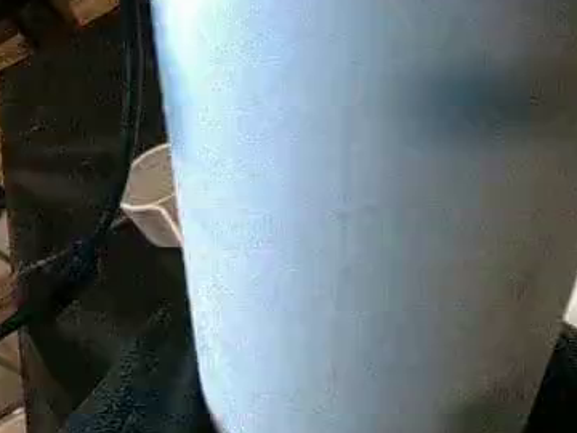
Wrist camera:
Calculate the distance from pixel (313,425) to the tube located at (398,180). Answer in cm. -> roughly 2.8 cm
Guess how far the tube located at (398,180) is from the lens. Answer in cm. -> 5.0 cm or so.
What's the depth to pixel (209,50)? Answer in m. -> 0.053 m from the camera.
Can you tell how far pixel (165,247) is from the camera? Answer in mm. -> Estimated at 416 mm.
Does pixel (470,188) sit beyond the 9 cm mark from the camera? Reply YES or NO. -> NO
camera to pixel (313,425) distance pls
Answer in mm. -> Depth: 63 mm.
